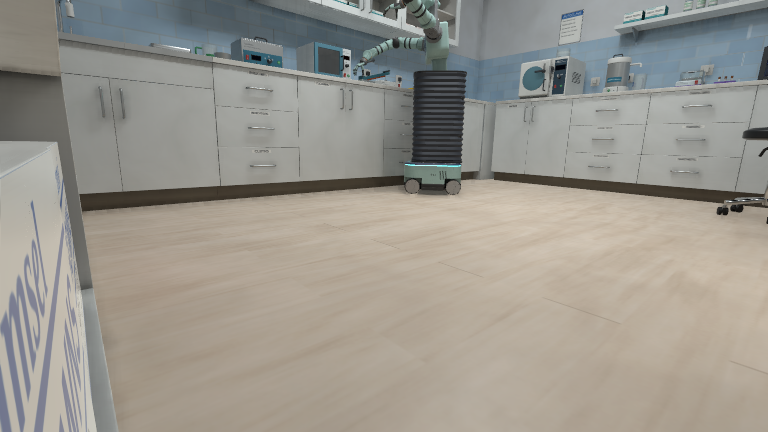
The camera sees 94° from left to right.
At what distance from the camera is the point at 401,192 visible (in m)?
2.882

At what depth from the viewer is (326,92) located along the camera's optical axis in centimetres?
261.7

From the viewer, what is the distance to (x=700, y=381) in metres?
0.611

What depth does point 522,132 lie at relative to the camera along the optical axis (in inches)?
145.79

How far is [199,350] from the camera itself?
26.30 inches

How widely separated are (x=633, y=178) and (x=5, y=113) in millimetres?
3657

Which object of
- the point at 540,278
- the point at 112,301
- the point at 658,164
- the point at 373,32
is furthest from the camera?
the point at 373,32

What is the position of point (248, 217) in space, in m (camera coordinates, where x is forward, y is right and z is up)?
(1.824, -0.694, -0.008)

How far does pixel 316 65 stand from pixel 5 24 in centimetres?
254.1

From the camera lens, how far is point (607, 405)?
1.802 ft

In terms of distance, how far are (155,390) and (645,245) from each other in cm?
170.2

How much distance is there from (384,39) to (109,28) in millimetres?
2269

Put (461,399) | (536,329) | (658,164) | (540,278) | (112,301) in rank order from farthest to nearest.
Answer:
(658,164) → (540,278) → (112,301) → (536,329) → (461,399)

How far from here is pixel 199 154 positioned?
2.131 meters

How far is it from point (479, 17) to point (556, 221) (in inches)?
142.46

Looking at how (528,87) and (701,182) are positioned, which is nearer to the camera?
(701,182)

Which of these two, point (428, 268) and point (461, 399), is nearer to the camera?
point (461, 399)

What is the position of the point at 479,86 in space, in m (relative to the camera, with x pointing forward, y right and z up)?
(4.653, 1.248, 1.692)

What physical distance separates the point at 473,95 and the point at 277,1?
2782mm

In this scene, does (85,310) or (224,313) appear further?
(224,313)

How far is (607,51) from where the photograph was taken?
139.10 inches

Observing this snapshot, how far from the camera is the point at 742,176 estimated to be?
2524 millimetres

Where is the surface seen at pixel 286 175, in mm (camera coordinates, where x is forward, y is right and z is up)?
(2519, -690, 286)
